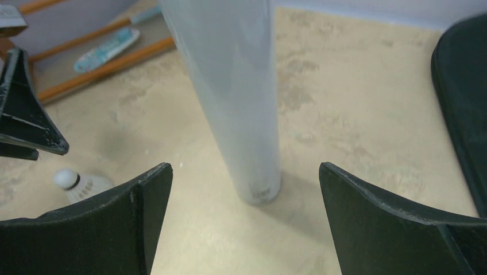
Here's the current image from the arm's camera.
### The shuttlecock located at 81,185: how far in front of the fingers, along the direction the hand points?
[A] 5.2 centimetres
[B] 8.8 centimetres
[B] 8.8 centimetres

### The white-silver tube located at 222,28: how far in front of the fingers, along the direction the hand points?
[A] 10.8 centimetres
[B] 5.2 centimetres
[B] 5.2 centimetres

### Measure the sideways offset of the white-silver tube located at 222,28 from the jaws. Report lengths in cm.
1.2 centimetres to the left

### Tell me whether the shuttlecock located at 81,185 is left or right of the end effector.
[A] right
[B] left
[B] left

